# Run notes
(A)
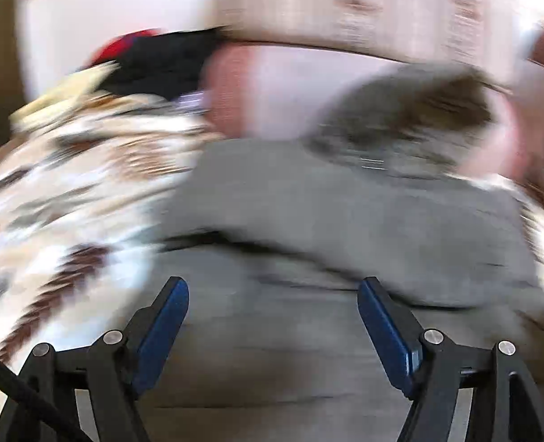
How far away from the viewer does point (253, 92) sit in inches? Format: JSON {"answer_in": 19.3}
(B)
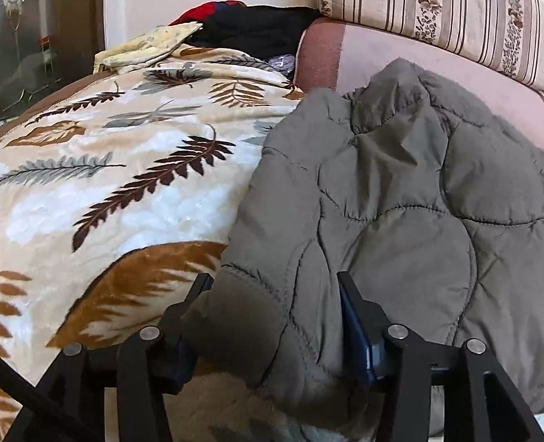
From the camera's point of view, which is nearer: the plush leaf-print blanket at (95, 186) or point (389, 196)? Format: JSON {"answer": "point (389, 196)"}
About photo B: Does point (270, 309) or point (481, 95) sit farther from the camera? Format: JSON {"answer": "point (481, 95)"}
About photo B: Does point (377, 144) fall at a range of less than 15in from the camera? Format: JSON {"answer": true}
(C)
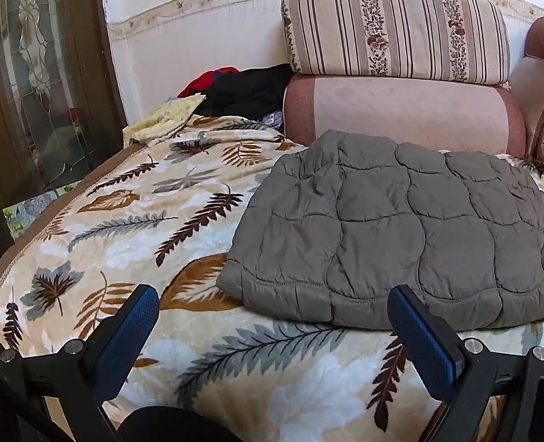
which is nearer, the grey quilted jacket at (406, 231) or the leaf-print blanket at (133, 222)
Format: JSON {"answer": "grey quilted jacket"}
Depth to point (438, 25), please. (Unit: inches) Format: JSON {"answer_in": 22.3}
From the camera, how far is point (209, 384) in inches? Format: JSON {"answer_in": 10.1}
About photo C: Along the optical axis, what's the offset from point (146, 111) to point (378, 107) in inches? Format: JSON {"answer_in": -21.1}
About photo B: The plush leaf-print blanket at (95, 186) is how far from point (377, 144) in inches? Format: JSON {"answer_in": 10.9}
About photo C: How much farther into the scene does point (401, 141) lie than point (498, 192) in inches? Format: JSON {"answer_in": 15.6}
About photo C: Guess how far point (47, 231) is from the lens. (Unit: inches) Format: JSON {"answer_in": 19.9}
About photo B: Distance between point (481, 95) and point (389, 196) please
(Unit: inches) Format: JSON {"answer_in": 23.8}
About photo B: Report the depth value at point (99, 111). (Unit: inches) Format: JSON {"answer_in": 16.2}
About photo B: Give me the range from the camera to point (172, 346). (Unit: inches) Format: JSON {"answer_in": 2.9}
